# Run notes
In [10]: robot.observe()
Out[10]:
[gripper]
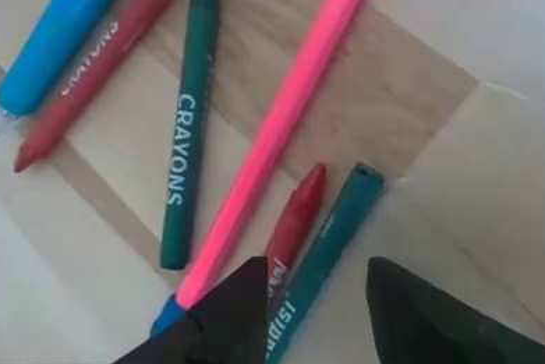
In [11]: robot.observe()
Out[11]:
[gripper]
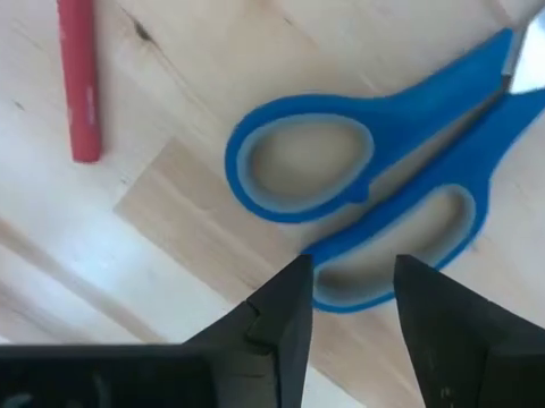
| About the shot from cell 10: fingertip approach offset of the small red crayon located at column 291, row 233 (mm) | 11 |
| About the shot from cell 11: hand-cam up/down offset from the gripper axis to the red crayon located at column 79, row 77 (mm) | 53 up |
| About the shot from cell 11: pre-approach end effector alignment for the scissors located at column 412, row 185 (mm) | 19 right; 21 up |
